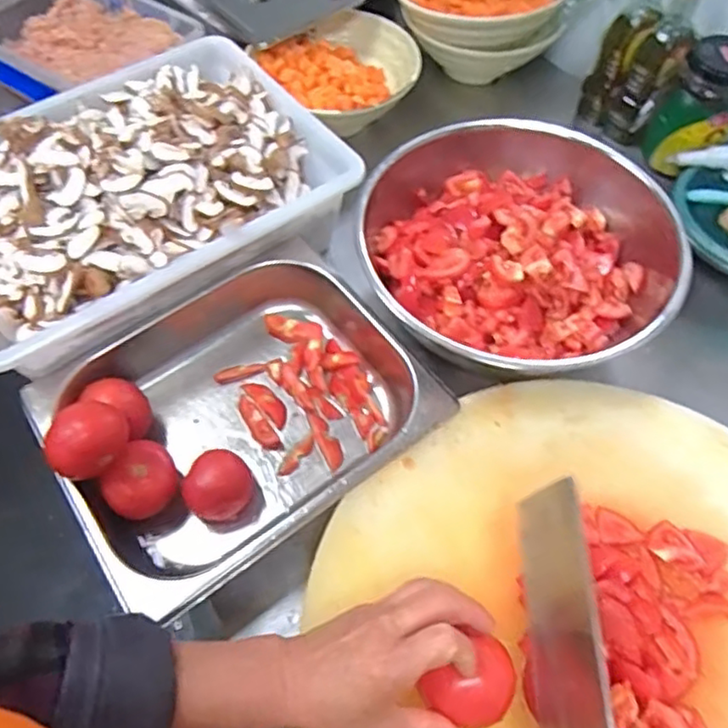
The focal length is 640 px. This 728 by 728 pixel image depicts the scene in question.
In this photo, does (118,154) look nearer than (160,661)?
No

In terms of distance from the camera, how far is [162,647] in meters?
0.407

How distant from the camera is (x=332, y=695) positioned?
40.5 cm

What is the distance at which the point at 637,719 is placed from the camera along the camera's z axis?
442mm

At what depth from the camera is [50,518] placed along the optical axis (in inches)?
53.37

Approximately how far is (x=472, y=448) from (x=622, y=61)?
0.567 meters

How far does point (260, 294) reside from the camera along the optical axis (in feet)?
2.246

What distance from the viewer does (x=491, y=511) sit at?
0.543 m

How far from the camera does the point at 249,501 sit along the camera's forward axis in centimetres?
59.2

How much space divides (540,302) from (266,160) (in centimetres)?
32.6

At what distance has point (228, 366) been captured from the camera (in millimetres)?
678

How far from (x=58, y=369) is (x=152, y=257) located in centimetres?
14.3

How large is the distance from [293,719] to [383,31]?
32.43 inches

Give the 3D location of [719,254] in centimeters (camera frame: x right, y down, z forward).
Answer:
(38.1, -11.9, 70.0)

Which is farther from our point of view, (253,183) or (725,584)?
(253,183)

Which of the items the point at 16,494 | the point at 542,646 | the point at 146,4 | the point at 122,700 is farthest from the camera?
the point at 16,494

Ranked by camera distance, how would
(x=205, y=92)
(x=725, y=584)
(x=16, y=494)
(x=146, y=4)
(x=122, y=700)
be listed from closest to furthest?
1. (x=122, y=700)
2. (x=725, y=584)
3. (x=205, y=92)
4. (x=146, y=4)
5. (x=16, y=494)

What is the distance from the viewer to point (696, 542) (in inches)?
20.51

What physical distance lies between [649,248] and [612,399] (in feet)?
0.789

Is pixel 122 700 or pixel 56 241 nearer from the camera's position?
pixel 122 700

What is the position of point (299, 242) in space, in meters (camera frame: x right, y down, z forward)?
(-0.072, -0.135, 0.692)

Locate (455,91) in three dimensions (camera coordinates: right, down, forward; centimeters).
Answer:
(13.9, -41.8, 96.2)

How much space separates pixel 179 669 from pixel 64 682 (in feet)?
0.219
